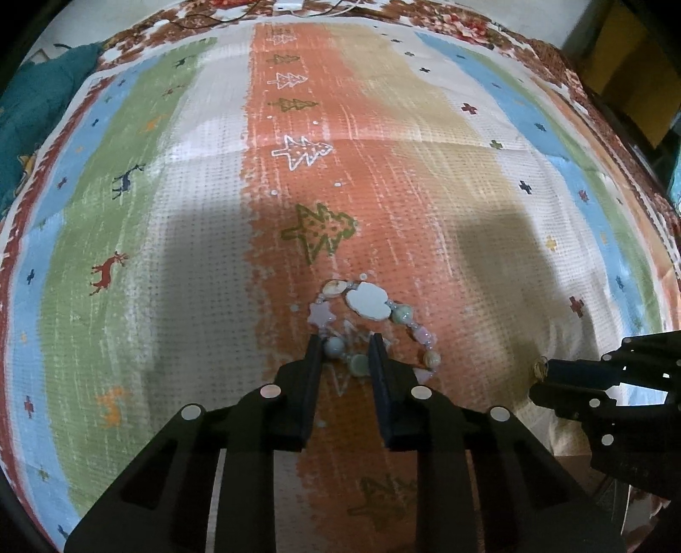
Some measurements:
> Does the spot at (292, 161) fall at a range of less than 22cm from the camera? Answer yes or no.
Yes.
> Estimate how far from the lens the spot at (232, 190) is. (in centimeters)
In this image, the depth of the spot at (232, 190) is roughly 14.7cm.
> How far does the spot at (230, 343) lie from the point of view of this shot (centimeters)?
Measured from the camera, the spot at (230, 343) is 11.4cm away.
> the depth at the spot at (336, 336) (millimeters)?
From the lens, the spot at (336, 336) is about 123mm away.
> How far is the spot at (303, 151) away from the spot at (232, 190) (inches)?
As the crow flies, the spot at (303, 151) to the spot at (232, 190) is 2.2in.
